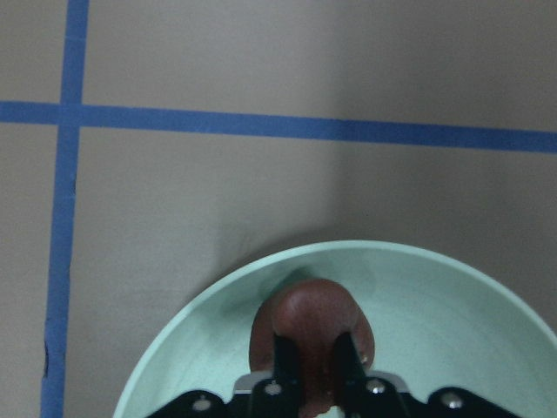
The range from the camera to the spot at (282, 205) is 7.2in.
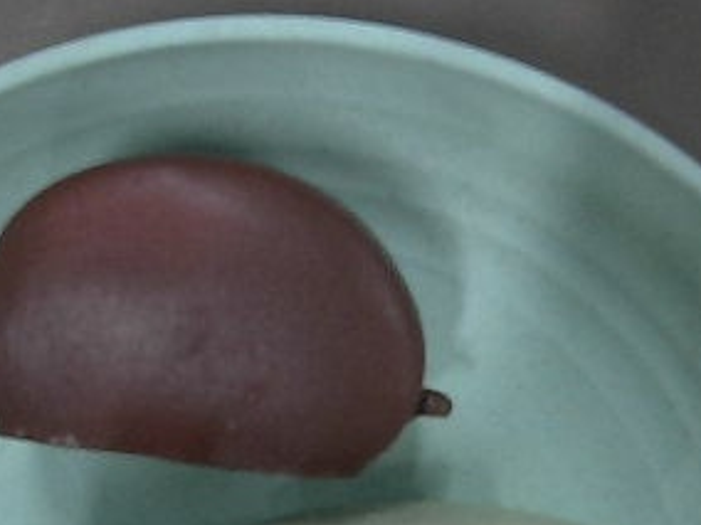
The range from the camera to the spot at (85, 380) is 5.8in.
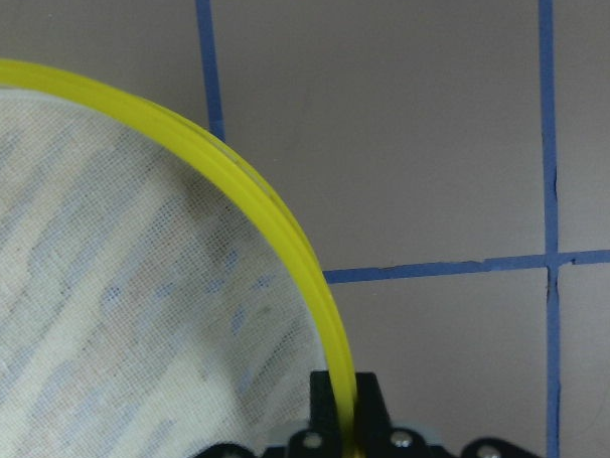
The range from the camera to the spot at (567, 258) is 13.6in.
